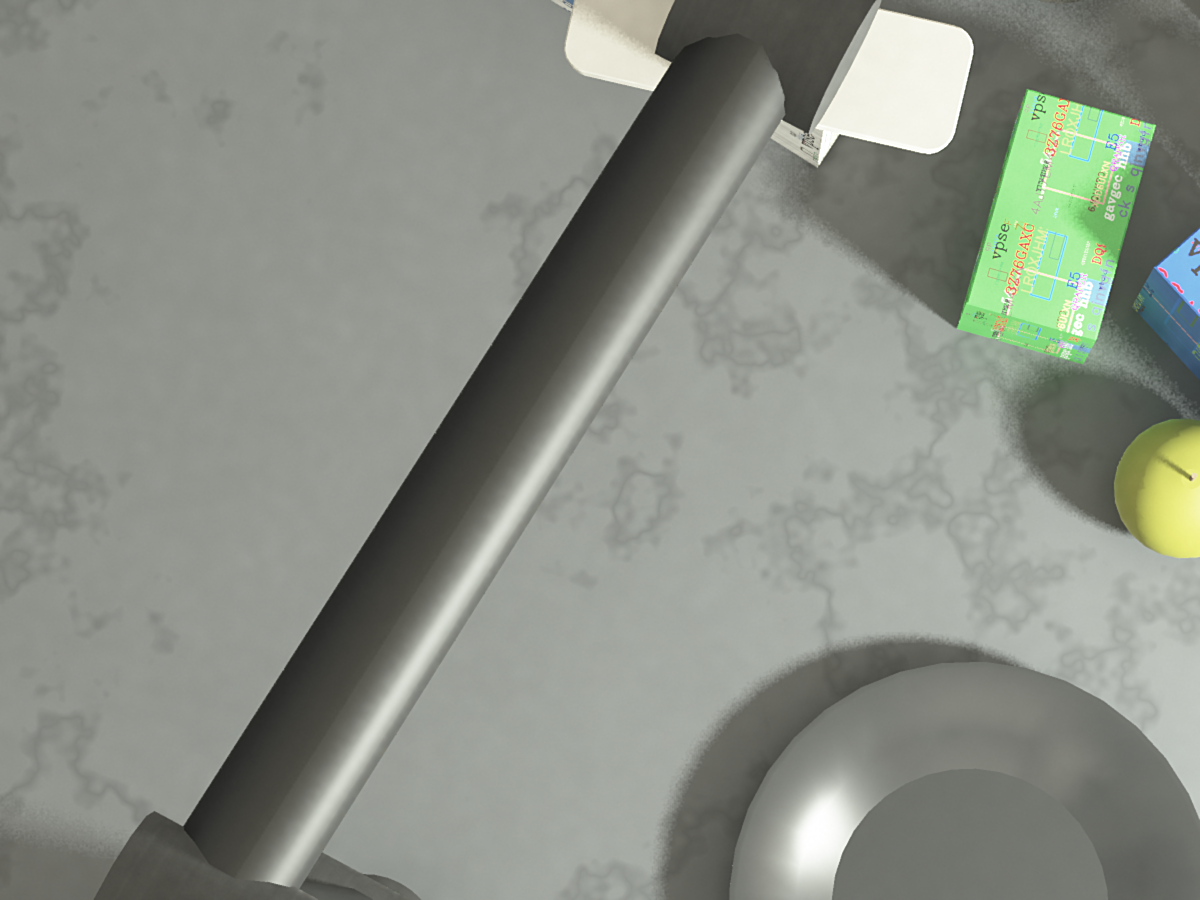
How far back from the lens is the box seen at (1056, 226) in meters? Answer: It's roughly 2.11 metres from the lens.
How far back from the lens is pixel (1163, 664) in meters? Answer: It's roughly 2.14 metres from the lens.
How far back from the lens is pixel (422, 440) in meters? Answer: It's roughly 2.16 metres from the lens.
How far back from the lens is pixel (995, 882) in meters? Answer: It's roughly 2.12 metres from the lens.
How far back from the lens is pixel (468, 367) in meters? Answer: It's roughly 2.17 metres from the lens.
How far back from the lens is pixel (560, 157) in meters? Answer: It's roughly 2.18 metres from the lens.
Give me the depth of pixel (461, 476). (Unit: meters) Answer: It's roughly 1.47 metres from the lens.
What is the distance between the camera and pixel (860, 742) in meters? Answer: The camera is 2.12 metres from pixel (860, 742).
